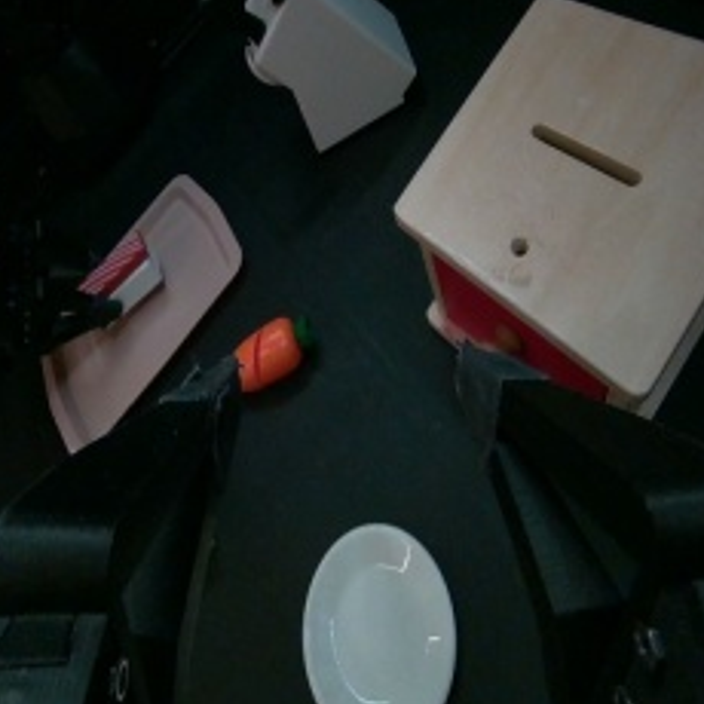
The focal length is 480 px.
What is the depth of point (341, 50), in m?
0.44
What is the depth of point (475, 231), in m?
0.28
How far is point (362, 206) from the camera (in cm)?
47.8
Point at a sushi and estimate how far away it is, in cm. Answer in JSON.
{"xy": [136, 264], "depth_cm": 51.4}
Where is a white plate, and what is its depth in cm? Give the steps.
Pixel: (384, 616)
Edge pixels: (304, 616), (454, 616)
Span in the image = 454 - 304 = 150 px
Actual span ≈ 10.0 cm
Depth = focal length × actual span / span in the image = 480 × 10.0 / 150 = 32.0 cm
